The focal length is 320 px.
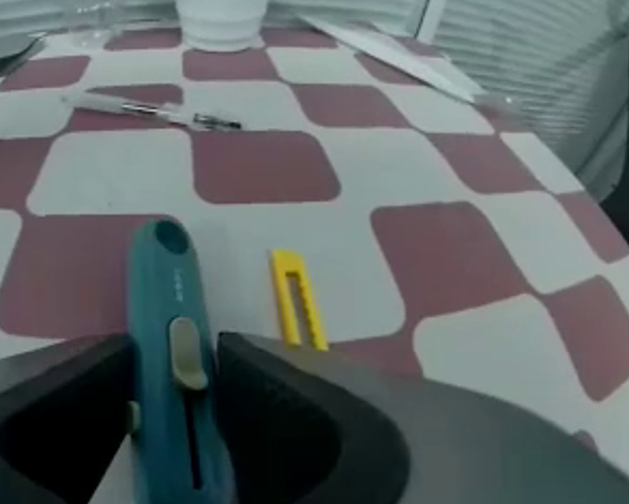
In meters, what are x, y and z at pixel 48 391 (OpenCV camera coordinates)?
(-0.055, 0.036, 0.056)

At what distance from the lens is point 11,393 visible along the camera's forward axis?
5.0 cm

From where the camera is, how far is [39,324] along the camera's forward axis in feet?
0.326

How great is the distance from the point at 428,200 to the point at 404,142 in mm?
56

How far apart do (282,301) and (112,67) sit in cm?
25.1

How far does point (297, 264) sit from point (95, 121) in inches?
6.53

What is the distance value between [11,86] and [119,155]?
0.160 metres

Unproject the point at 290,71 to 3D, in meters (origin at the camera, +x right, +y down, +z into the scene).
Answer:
(-0.012, -0.158, 0.265)

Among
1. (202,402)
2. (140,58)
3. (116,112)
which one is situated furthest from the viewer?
(140,58)

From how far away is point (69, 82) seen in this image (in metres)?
0.189

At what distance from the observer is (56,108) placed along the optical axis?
0.168 meters

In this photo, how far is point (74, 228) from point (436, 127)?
0.884 ft

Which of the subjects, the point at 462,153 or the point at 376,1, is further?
the point at 376,1

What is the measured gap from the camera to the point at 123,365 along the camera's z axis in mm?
91

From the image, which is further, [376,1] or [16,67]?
[376,1]

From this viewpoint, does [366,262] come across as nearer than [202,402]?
No

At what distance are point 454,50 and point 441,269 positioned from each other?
1.780 feet

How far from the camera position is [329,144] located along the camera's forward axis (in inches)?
8.39

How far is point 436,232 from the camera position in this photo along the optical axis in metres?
0.192

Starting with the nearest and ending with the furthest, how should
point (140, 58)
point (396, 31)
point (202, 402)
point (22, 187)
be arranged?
point (202, 402) < point (22, 187) < point (140, 58) < point (396, 31)

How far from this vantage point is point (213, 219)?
155 mm

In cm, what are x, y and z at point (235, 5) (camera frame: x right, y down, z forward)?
(-5.3, -21.1, 22.5)

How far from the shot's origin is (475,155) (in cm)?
25.2
